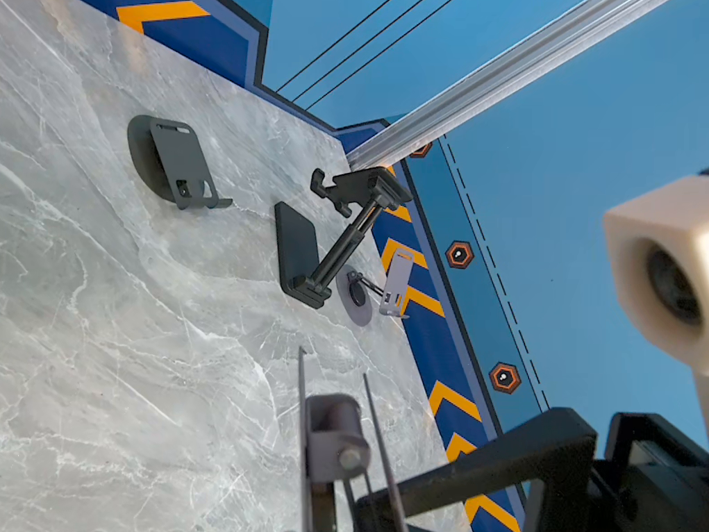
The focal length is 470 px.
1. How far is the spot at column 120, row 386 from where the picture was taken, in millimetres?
approximately 291 millimetres
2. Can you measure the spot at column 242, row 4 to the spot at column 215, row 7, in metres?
approximately 0.028 metres
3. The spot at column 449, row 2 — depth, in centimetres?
approximately 59.4 centimetres
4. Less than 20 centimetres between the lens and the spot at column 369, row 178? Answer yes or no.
no
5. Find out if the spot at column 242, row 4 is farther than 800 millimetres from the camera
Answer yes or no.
no
